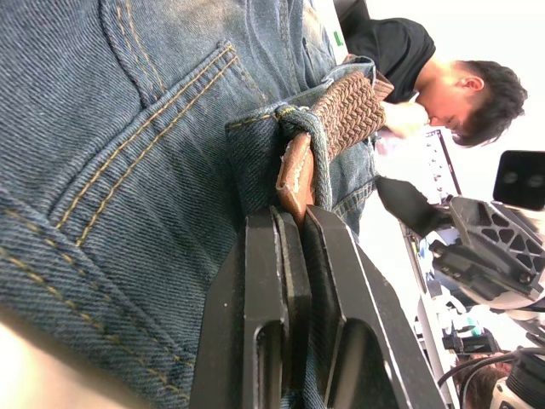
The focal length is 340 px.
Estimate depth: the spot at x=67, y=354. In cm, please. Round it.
Close to 7 centimetres.
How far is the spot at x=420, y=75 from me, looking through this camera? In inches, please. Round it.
Close to 37 inches.
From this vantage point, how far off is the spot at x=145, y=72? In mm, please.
Estimated at 106 millimetres.
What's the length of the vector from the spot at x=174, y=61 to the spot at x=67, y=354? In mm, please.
It comes to 98 millimetres.
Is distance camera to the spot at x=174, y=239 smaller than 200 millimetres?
yes
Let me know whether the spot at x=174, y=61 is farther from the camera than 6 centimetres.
yes
